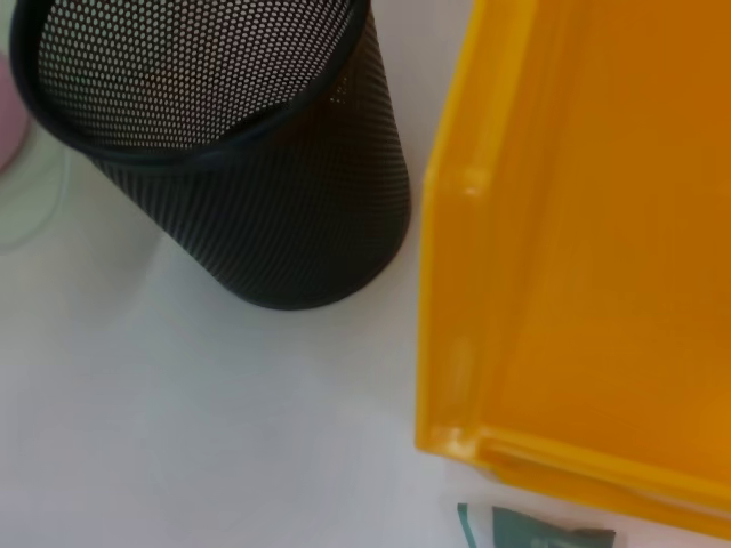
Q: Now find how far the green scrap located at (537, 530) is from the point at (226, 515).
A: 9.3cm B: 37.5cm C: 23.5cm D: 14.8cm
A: A
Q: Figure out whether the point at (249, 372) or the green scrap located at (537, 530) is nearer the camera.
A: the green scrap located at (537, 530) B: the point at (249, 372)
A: A
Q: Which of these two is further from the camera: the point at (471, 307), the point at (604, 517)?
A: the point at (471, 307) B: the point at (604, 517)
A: B
